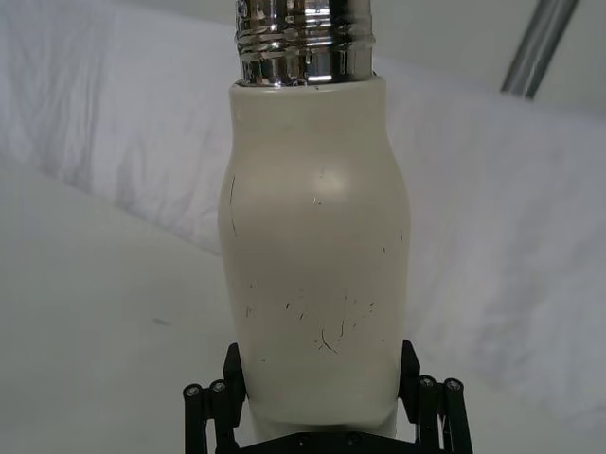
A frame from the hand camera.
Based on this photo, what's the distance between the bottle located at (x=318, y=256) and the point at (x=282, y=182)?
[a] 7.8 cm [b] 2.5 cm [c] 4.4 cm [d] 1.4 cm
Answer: [b] 2.5 cm
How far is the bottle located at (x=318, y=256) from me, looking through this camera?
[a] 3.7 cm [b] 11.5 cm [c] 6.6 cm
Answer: [b] 11.5 cm
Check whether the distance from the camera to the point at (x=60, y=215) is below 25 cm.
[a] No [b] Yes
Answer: [a] No
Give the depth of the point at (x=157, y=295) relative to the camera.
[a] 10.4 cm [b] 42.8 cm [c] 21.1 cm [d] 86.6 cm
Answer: [b] 42.8 cm
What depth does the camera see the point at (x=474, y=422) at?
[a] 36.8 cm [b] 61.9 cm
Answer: [a] 36.8 cm
